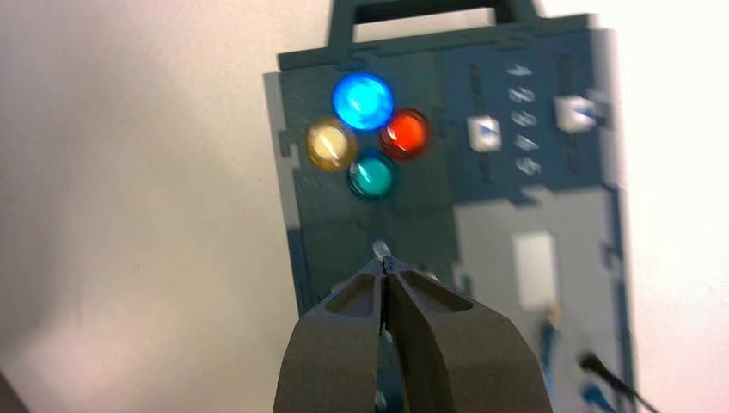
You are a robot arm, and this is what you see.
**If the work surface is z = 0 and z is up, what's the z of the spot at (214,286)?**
0 millimeters

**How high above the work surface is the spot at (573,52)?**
87 millimeters

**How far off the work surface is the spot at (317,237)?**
86 millimeters

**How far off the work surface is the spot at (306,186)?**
86 millimeters

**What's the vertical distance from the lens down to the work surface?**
320 millimeters

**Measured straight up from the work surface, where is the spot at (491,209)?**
86 millimeters

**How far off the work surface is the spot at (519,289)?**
85 millimeters

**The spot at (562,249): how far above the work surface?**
85 millimeters

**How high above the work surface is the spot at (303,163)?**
86 millimeters

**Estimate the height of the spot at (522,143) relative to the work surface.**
86 millimeters

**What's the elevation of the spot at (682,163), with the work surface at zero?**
0 millimeters

